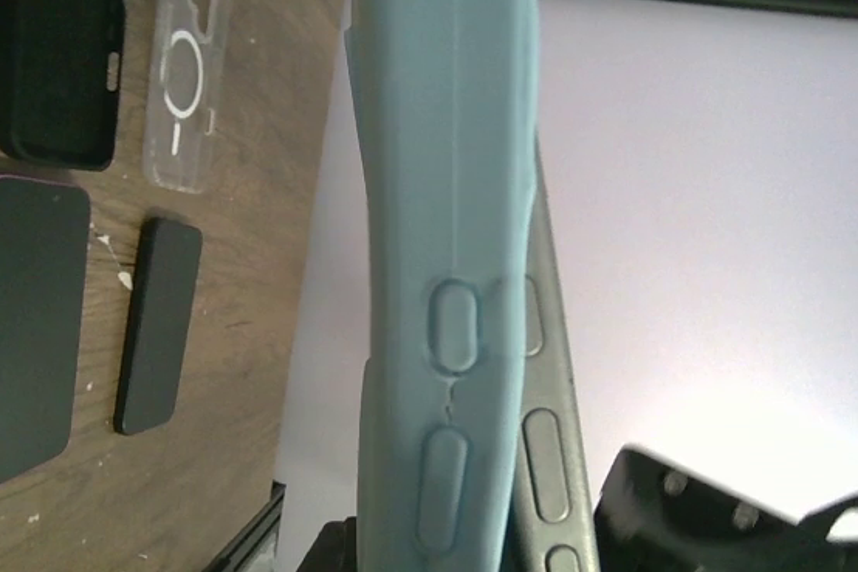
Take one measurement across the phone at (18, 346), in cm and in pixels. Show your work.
Real span ≈ 14.5 cm
Edges: (10, 477), (30, 179)
Apparent span = sqrt((30 - 10)^2 + (477 - 179)^2) = 299 px
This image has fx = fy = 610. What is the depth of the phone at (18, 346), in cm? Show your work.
Distance = focal length * real span / apparent span = 610 * 14.5 / 299 = 29.6 cm
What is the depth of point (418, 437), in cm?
5.2
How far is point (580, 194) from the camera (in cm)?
79.2
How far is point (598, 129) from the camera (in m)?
0.783
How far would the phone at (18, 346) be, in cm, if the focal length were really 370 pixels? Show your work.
Distance = focal length * real span / apparent span = 370 * 14.5 / 299 = 17.9 cm
